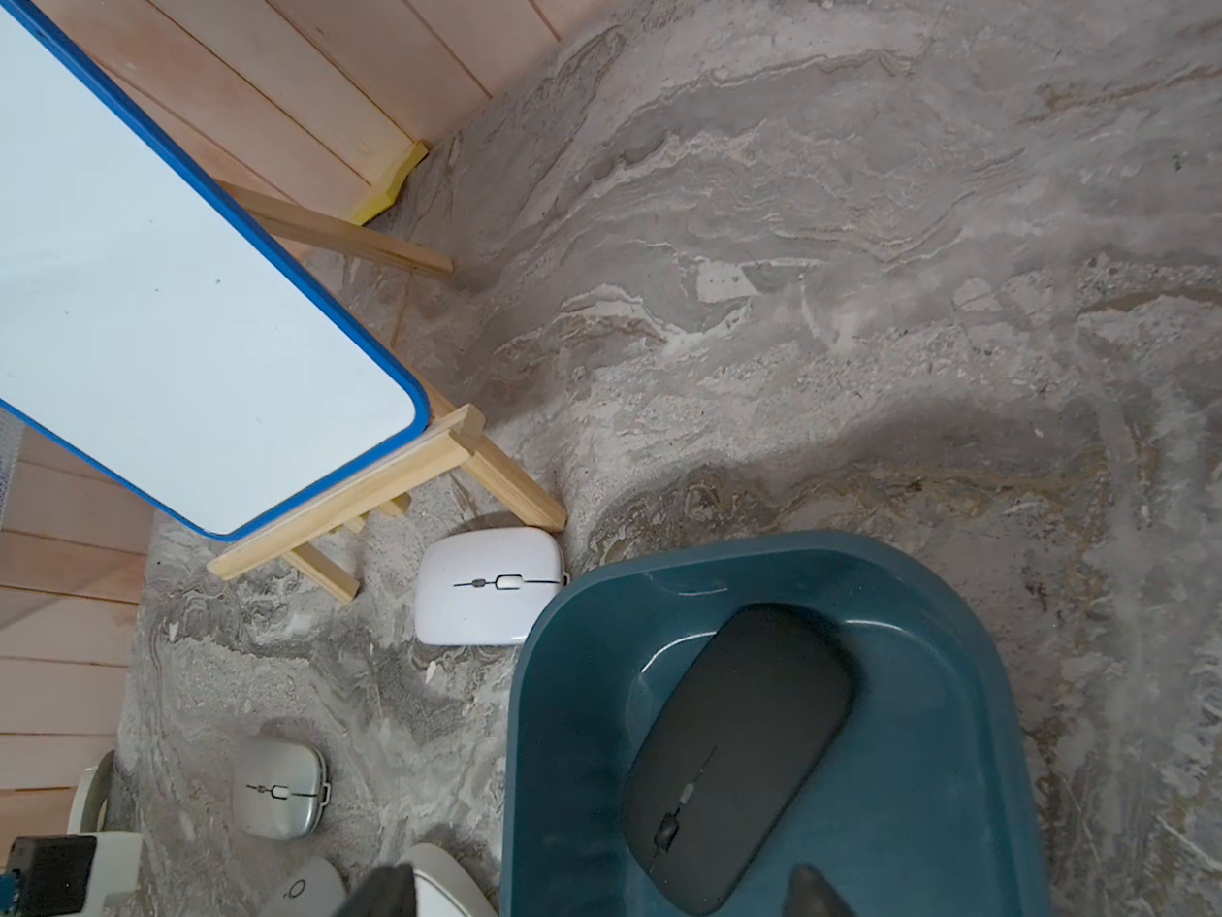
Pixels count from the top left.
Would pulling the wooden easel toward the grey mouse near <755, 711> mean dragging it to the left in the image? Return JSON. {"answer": "no"}
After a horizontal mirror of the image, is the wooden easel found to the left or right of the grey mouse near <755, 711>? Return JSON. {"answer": "right"}
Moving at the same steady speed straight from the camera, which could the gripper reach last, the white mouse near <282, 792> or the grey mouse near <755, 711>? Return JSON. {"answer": "the white mouse"}
